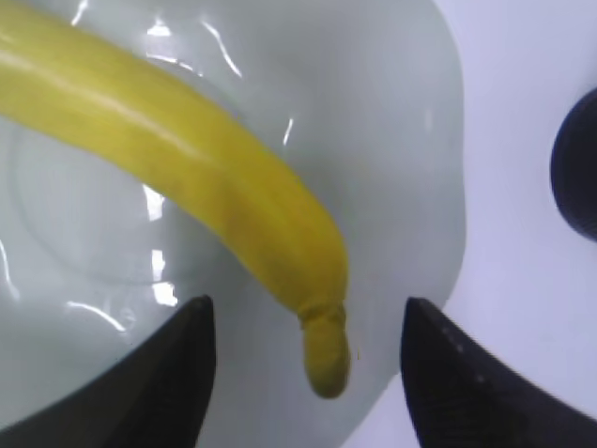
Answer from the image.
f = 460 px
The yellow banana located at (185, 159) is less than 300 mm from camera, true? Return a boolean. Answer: true
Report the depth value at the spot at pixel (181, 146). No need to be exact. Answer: 145 mm
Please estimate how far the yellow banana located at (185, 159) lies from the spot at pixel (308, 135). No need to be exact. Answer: 56 mm
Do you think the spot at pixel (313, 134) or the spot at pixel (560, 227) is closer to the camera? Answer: the spot at pixel (313, 134)
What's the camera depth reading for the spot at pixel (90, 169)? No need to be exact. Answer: 172 mm
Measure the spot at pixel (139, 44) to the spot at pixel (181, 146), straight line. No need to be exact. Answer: 50 mm
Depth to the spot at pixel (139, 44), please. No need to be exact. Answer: 166 mm
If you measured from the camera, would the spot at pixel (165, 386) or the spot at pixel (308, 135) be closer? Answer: the spot at pixel (165, 386)
